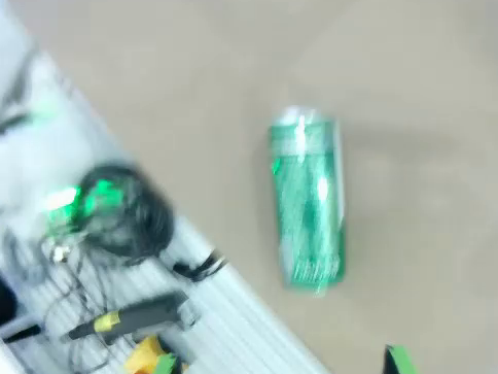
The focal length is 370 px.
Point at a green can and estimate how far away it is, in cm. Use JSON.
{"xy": [304, 137], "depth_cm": 24.3}
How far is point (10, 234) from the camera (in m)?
0.617
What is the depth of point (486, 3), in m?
0.205
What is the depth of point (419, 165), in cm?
26.1
